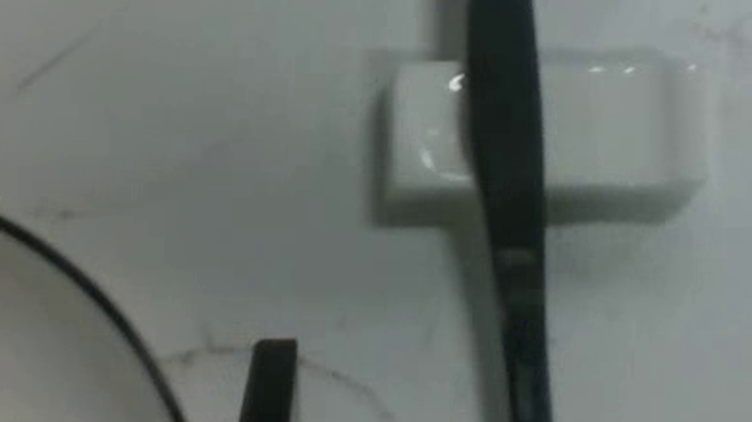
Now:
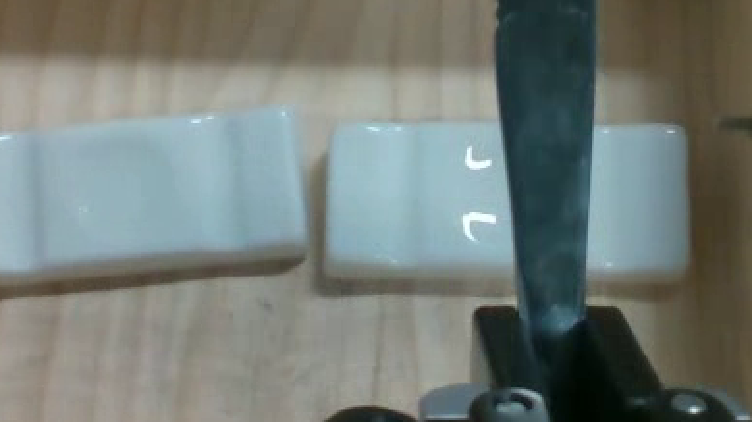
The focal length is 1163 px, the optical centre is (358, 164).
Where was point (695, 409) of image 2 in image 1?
on the gripper
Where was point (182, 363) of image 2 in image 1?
out of view
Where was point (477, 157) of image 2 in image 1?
out of view
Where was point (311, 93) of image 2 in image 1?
out of view
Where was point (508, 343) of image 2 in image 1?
on the gripper
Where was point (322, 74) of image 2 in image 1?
out of view
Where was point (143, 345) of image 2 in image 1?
out of view
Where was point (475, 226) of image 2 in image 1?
out of view
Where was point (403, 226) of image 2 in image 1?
out of view
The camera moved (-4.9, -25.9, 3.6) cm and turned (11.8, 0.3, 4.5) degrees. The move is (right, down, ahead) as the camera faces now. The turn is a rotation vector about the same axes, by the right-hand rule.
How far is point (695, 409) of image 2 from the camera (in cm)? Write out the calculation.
Match in image 1: it moves with the camera, so can't triangulate
Depth by eye: about 13.6 cm
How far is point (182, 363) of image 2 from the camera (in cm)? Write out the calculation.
Match in image 1: out of view, so can't triangulate
Depth by eye: about 34.1 cm
